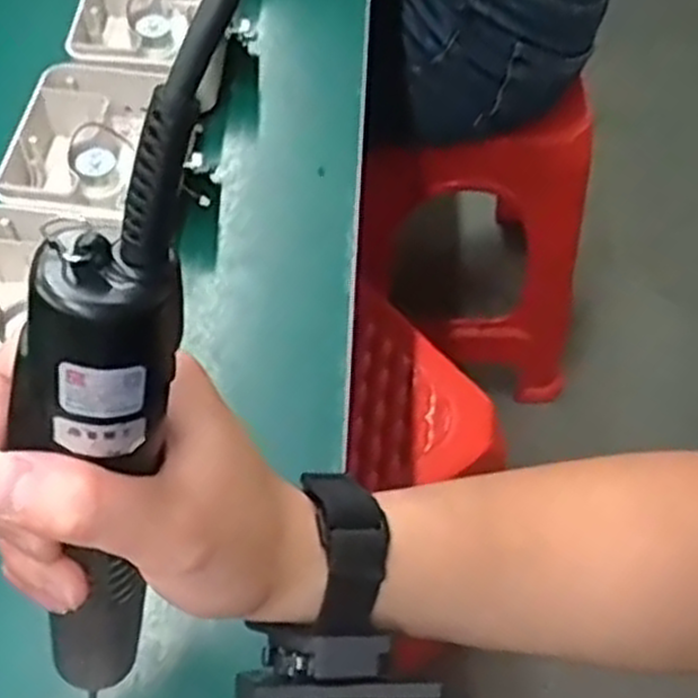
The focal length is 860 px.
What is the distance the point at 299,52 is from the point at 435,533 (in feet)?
1.489

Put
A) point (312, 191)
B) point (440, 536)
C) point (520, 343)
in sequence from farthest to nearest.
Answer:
point (520, 343)
point (312, 191)
point (440, 536)

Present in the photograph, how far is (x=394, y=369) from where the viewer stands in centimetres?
79.4

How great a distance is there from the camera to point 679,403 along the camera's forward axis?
1451mm

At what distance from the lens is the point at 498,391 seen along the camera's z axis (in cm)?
141.5

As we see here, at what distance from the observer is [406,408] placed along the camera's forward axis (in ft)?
2.541

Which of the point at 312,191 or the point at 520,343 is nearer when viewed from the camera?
the point at 312,191

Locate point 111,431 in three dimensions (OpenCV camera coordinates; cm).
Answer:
(-6.3, 2.2, 22.3)

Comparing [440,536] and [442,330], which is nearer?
[440,536]

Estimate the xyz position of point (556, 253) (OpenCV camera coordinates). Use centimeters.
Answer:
(26.2, -11.7, 112.3)

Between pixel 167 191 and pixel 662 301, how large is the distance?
1370 mm

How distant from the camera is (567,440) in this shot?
1426mm

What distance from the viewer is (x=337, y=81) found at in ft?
2.117

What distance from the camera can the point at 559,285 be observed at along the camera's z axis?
45.72 inches

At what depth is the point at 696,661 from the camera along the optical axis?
34.4 cm

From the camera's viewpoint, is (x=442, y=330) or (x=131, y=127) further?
(x=442, y=330)

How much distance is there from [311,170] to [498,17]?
38.1cm

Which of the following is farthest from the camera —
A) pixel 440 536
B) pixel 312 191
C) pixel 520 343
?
pixel 520 343

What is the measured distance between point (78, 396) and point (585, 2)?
2.661 ft

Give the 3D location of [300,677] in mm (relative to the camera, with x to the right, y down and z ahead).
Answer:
(-16, 112, 281)

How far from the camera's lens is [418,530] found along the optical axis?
31.0cm

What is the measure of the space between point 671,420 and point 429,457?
831 mm

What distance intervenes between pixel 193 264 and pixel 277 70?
189 millimetres
